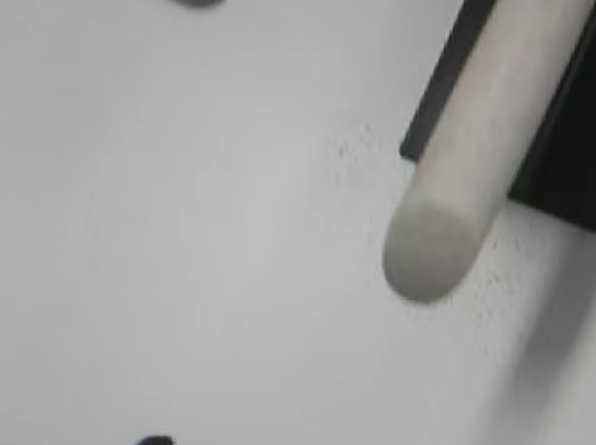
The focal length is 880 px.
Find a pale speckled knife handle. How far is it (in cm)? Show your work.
Position in the image: (528, 40)
Edges: (456, 83), (540, 122)
Apparent size = √((540 - 456)² + (122 - 83)²) = 93 px
Actual size ≈ 1.9 cm
Depth = focal length × actual size / apparent size = 880 × 1.9 / 93 = 18.0 cm
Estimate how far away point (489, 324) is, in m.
0.314
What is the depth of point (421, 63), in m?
0.324
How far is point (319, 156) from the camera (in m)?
0.323
